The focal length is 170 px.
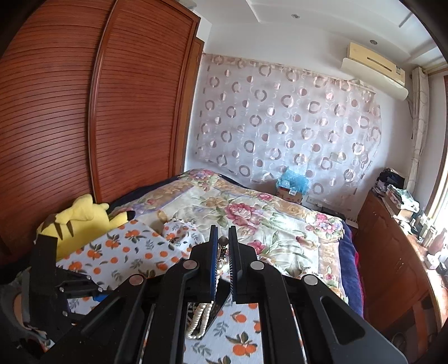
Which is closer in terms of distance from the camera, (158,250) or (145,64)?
(158,250)

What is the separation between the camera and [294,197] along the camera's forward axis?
1.75 metres

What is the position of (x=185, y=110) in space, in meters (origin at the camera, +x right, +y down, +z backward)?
(-0.494, -1.022, -2.064)

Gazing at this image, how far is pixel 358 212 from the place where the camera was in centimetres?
165.2

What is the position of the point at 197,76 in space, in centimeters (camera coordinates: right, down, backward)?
(-34.4, -151.8, -197.1)

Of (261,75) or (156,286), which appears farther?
(261,75)

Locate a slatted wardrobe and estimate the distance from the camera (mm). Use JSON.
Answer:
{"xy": [98, 112], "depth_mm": 645}

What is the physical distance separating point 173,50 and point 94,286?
1324 mm

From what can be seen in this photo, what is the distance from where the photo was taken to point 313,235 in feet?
3.43

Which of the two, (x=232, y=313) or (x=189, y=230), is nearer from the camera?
(x=232, y=313)

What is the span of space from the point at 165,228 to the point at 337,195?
6.184ft

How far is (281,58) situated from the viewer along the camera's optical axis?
151.0cm

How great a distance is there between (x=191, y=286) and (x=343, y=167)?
2.09 m

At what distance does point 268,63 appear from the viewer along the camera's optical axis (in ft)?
5.19

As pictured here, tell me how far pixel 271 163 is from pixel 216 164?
29.02 inches

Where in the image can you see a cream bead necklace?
[199,319]

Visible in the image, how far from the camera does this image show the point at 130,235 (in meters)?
0.43

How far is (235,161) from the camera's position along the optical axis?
7.179 feet

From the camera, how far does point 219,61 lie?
5.852 feet
